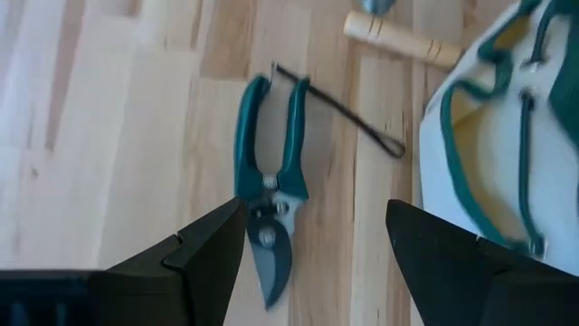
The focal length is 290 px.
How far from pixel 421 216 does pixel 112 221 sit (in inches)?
8.12

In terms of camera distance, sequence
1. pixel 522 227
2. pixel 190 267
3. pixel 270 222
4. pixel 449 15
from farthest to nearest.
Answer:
pixel 449 15 > pixel 270 222 > pixel 522 227 > pixel 190 267

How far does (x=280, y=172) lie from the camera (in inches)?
8.19

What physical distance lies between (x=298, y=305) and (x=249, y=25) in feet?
0.72

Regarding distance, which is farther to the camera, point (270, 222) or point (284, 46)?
point (284, 46)

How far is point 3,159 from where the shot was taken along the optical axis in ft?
0.69

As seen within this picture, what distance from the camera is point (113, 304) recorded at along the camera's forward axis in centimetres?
3.9

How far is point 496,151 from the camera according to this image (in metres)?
0.13

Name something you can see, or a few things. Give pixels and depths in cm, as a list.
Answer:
- worktop (109,136): 21.7 cm

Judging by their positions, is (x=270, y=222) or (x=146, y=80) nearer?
(x=270, y=222)

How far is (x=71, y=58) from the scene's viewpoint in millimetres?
225

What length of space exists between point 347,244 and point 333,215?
23 millimetres

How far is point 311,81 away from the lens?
0.768 ft

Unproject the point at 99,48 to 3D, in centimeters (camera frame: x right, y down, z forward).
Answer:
(-15.1, -9.2, 22.8)

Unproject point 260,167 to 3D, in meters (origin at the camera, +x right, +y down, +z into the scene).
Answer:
(-0.023, 0.002, 0.218)

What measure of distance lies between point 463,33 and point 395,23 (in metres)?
0.06

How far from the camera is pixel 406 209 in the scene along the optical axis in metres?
0.10

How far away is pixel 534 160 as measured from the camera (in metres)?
0.11
